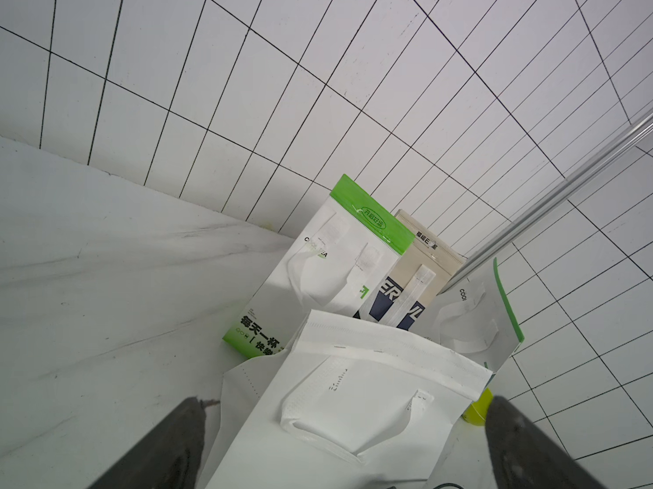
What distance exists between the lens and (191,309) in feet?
1.413

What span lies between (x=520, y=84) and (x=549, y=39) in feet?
0.232

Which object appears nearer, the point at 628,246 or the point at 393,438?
the point at 393,438

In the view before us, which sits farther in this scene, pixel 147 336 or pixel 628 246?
pixel 628 246

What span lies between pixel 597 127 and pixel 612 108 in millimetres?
43

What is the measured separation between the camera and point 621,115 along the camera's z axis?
640 millimetres

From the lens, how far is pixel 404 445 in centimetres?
30.8

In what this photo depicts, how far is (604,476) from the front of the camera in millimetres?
578

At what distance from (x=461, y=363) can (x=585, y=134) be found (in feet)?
2.254

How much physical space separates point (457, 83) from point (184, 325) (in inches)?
22.71

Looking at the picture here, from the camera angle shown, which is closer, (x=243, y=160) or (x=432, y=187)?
(x=243, y=160)

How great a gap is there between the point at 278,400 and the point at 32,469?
21.6cm

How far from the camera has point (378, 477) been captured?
1.027ft

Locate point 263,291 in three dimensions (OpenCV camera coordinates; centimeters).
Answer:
(-8.0, 5.7, 38.8)

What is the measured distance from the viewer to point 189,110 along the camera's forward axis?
0.461m

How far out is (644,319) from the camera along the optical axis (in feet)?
1.913

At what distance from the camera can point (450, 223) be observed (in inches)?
30.66

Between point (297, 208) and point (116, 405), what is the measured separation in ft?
1.396

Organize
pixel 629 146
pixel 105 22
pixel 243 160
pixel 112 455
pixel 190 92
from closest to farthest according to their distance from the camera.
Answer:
pixel 112 455 < pixel 105 22 < pixel 190 92 < pixel 243 160 < pixel 629 146

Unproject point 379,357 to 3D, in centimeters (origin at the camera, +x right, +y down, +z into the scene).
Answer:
(4.8, 9.5, 26.6)

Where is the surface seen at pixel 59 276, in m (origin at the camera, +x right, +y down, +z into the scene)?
(-0.313, 0.035, 0.359)

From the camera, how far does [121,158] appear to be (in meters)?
0.489

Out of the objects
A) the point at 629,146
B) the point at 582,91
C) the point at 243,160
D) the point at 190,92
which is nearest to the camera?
the point at 190,92
